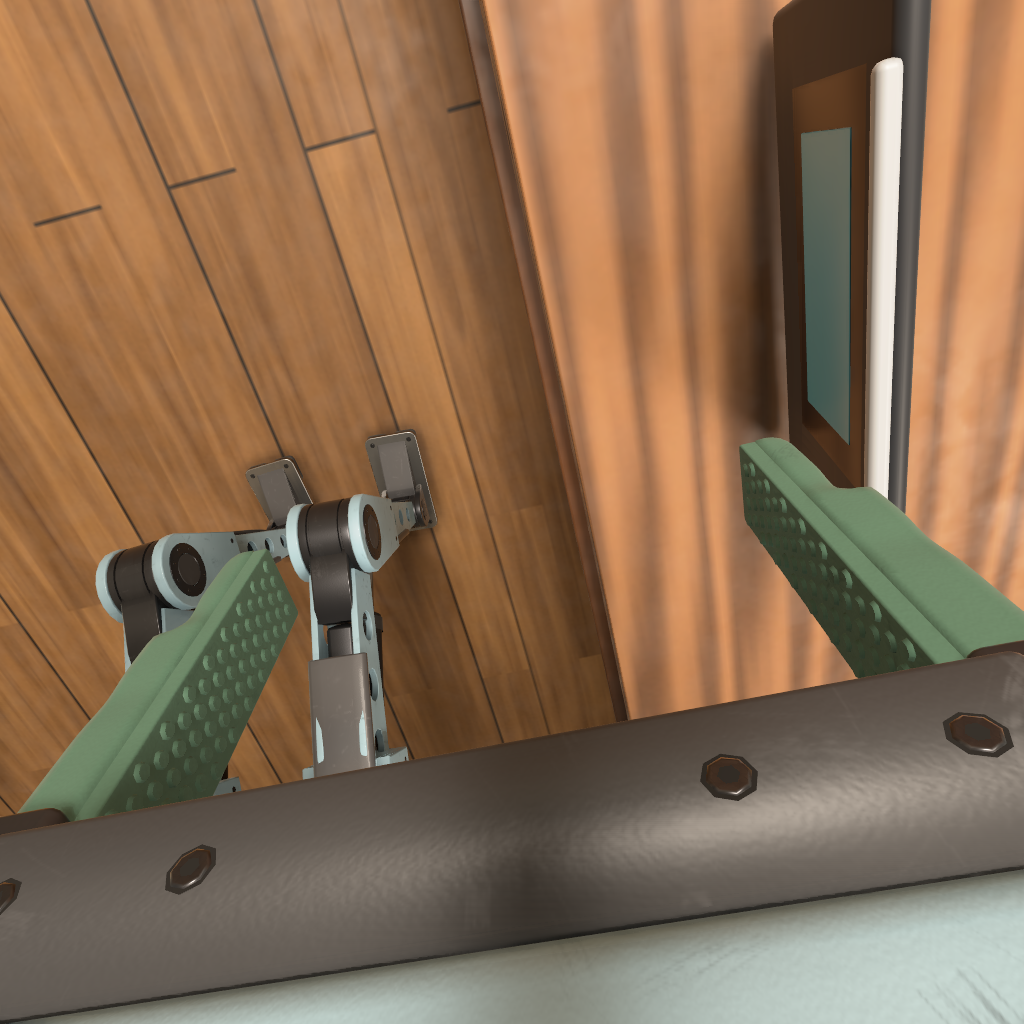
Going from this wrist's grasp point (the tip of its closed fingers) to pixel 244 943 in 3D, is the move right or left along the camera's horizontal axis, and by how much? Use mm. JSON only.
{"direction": "left", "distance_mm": 20}

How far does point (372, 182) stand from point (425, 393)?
0.34 metres

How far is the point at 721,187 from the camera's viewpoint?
0.33 meters

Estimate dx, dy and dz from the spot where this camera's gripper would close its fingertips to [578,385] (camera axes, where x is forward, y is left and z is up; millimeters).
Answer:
(224, -41, 79)

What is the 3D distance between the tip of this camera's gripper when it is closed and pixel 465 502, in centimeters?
108.2

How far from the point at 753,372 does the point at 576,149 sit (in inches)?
6.21

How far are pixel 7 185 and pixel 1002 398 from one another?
1274mm

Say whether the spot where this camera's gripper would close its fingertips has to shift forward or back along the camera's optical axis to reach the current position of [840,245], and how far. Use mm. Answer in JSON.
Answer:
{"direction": "forward", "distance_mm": 96}

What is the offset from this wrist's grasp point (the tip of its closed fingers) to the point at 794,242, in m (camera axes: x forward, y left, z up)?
(0.156, -0.137, 0.135)

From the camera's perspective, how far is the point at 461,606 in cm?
133.9

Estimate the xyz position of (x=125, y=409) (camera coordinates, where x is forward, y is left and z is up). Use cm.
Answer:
(112.7, 67.8, 18.0)

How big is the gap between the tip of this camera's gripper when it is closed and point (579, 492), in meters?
0.30

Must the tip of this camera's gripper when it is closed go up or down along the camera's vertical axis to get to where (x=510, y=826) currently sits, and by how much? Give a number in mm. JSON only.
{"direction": "down", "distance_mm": 23}

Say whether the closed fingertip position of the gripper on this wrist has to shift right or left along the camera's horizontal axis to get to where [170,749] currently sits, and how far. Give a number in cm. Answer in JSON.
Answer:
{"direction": "left", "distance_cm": 5.4}

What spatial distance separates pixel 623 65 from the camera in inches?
12.07

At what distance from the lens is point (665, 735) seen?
6.1 cm

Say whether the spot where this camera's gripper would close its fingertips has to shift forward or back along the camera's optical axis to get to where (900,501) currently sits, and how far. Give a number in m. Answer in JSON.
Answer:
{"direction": "forward", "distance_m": 0.096}

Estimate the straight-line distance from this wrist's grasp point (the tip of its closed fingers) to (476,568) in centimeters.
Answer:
115.3

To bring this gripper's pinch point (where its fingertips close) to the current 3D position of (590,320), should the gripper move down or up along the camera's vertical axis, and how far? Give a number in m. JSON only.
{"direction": "up", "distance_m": 0.112}

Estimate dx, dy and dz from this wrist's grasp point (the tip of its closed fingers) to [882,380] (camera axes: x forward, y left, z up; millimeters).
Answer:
(75, -133, 52)
